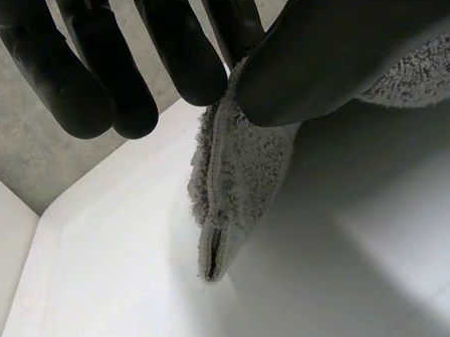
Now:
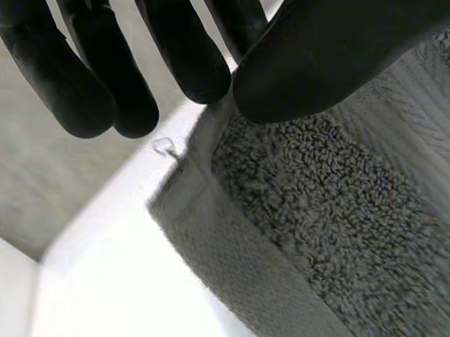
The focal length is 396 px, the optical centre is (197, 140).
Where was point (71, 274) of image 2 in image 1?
[67, 232]
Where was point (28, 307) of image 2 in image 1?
[22, 257]
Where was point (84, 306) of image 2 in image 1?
[73, 265]
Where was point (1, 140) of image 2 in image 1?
[18, 90]
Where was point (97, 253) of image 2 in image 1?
[95, 215]
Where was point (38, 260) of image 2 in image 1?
[40, 214]
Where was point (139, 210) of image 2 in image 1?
[142, 179]
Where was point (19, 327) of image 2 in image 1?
[9, 275]
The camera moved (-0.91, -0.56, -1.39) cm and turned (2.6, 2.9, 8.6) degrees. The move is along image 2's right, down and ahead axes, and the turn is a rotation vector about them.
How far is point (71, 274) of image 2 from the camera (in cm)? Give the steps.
Match in image 1: (67, 232)
Lens distortion: small
Corrected for the turn = (67, 232) rotated by (-2.6, -2.9, -8.6) degrees = (60, 273)
Shift in x = 60 - 71 = -11 px
Pixels from centre = 60 - 197 = -137 px
Depth = (focal length × move right - pixels from centre × move ahead) / shift = (396 × (-0.91) - (-137) × (-1.39)) / (-11) = (-360.36 - 190.43) / (-11) = -550.79 / (-11) = 50.1 cm
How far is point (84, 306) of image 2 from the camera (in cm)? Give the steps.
Match in image 1: (73, 265)
Lens distortion: small
Corrected for the turn = (73, 265) rotated by (-2.6, -2.9, -8.6) degrees = (71, 307)
Shift in x = 71 - 84 = -13 px
Pixels from centre = 71 - 197 = -126 px
Depth = (focal length × move right - pixels from centre × move ahead) / shift = (396 × (-0.91) - (-126) × (-1.39)) / (-13) = (-360.36 - 175.14) / (-13) = -535.5 / (-13) = 41.2 cm
